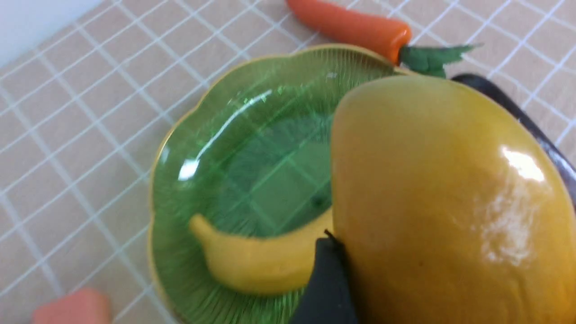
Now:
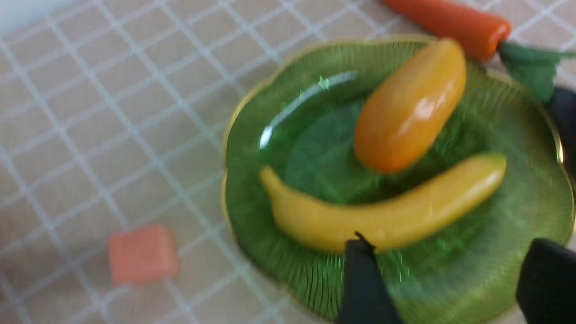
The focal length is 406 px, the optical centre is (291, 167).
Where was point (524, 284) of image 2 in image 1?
on the gripper
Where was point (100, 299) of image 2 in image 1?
out of view
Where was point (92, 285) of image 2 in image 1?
out of view
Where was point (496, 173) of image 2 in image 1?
moved
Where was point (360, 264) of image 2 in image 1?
on the gripper
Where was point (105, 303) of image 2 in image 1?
out of view
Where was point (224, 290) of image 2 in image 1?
out of view
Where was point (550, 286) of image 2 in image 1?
on the gripper
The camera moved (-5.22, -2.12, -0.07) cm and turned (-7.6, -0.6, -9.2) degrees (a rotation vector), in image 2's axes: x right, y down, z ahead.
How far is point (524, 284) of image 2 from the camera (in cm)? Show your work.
In image 1: it moves with the camera, so can't triangulate
Depth by eye ≈ 11.2 cm
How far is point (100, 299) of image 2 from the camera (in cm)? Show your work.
In image 1: out of view, so can't triangulate
Depth by eye ≈ 27.3 cm
